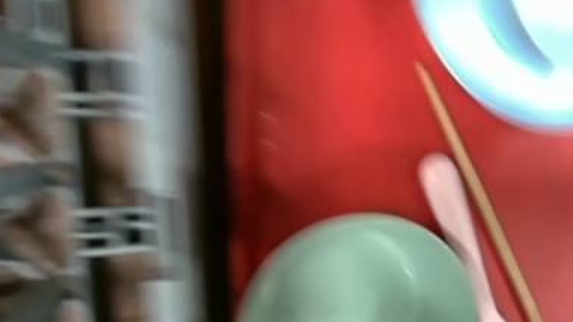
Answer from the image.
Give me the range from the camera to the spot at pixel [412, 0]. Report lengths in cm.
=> 26.6 centimeters.
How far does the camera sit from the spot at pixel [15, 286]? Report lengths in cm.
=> 24.5 centimeters.
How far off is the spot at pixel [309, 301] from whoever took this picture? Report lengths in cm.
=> 26.3 centimeters.
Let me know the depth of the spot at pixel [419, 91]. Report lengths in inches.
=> 10.6 inches.
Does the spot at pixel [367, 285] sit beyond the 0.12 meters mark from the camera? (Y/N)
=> Y.
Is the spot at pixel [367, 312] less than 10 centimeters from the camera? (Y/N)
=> N.
